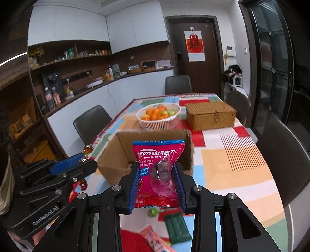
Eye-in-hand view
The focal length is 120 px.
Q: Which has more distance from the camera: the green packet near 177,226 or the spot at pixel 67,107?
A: the spot at pixel 67,107
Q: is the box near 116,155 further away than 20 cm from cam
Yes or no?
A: yes
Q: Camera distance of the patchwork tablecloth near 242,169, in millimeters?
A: about 333 mm
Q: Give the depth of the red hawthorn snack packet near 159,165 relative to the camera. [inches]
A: about 4.4 in
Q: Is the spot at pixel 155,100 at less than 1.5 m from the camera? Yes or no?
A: yes
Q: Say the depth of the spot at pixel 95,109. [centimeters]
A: about 98.4 cm
